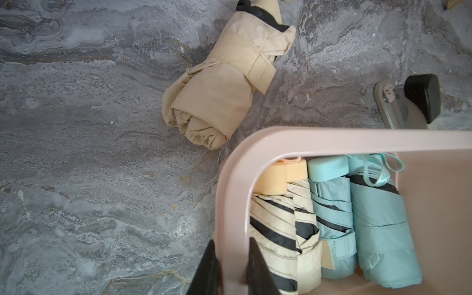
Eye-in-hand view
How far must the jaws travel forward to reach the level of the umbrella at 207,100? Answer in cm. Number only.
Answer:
8.9
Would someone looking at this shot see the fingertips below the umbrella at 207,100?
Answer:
yes
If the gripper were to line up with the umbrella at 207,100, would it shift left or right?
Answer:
left
